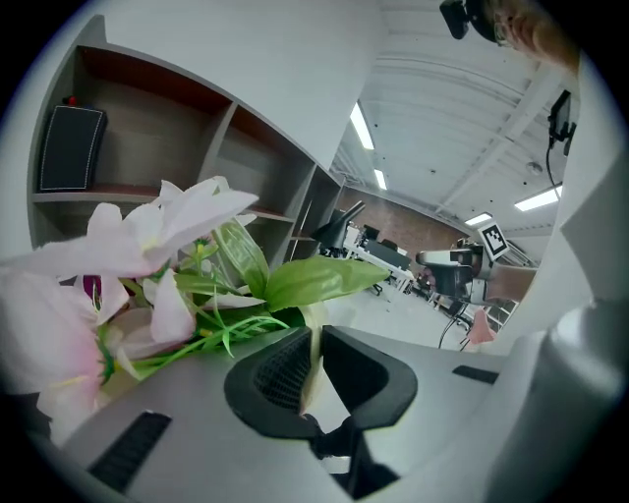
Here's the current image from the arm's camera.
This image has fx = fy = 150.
From the lens, point (385, 153) is about 2.63 metres away.
Between point (423, 200) and point (409, 206), the distance is 0.46 metres.
The camera sees point (383, 328) at a depth of 1.80 metres.
Along the camera's viewing axis, point (269, 156) is 0.44 metres out.
